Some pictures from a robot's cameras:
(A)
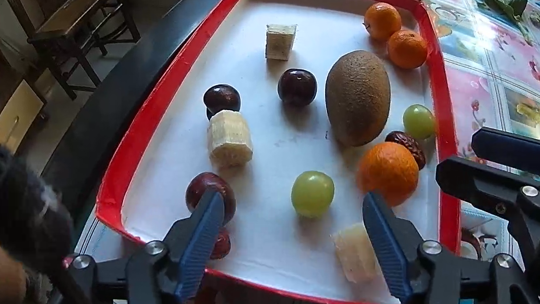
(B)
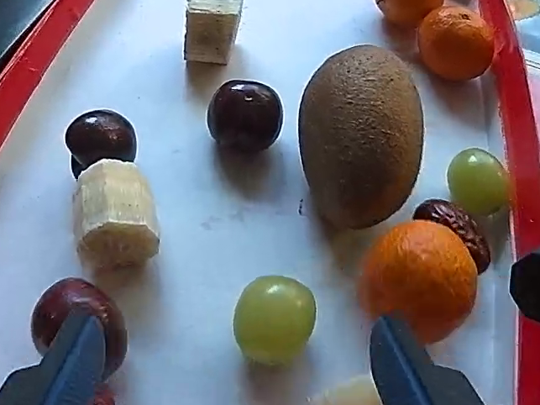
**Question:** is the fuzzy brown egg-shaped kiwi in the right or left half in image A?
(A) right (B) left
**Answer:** (A)

